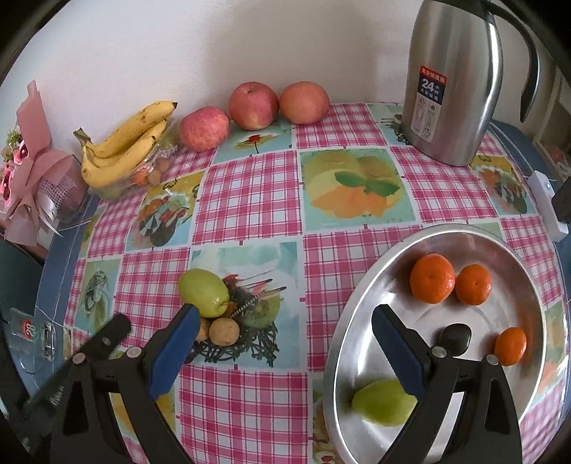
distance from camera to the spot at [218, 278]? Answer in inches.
About 7.0 in from the camera.

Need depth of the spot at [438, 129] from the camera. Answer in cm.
18.7 cm from the camera.

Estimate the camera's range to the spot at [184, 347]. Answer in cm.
The spot at [184, 347] sits about 8.8 cm away.

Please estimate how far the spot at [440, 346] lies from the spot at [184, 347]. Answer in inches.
About 7.3 in.

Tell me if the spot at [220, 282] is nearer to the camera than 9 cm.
no

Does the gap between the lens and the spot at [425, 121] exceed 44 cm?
no

